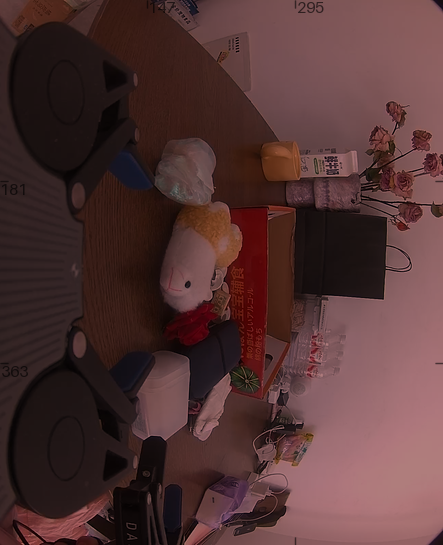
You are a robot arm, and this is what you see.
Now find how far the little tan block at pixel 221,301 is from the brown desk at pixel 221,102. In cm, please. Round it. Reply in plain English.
About 32 cm apart.

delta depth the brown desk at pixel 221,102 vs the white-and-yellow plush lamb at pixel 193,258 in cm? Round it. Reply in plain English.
It's 11 cm farther away.

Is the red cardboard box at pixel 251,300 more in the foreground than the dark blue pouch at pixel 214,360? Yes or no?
no

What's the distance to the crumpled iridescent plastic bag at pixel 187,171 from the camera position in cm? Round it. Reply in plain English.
Around 21 cm.

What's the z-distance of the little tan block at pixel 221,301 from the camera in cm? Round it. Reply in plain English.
About 35 cm from the camera.

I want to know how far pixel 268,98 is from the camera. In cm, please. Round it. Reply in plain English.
About 85 cm.

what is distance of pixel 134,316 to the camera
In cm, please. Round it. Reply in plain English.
23 cm.

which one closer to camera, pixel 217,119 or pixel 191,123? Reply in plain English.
Pretty sure it's pixel 191,123.

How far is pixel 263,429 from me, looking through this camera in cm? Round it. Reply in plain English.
Around 78 cm.

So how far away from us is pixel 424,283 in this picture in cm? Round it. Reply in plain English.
About 65 cm from the camera.

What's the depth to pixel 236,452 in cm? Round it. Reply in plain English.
It's about 55 cm away.

